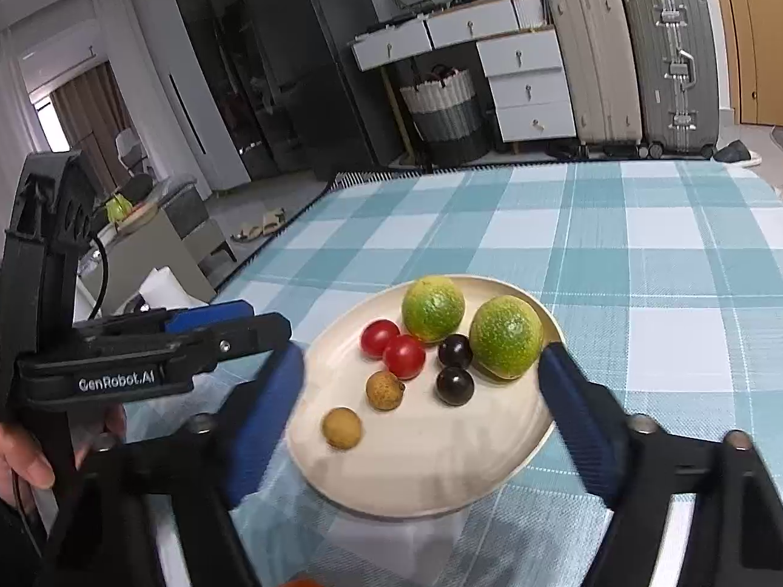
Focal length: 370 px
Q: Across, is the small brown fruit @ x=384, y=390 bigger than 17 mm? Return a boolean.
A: true
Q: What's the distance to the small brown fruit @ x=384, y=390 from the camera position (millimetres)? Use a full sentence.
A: In camera coordinates, the small brown fruit @ x=384, y=390 has a depth of 257 mm.
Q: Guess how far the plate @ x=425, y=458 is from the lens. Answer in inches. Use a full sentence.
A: Measured from the camera, the plate @ x=425, y=458 is 8.8 in away.
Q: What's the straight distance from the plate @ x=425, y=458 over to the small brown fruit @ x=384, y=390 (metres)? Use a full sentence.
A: In the real scene, the plate @ x=425, y=458 and the small brown fruit @ x=384, y=390 are separated by 0.059 m, point to point.
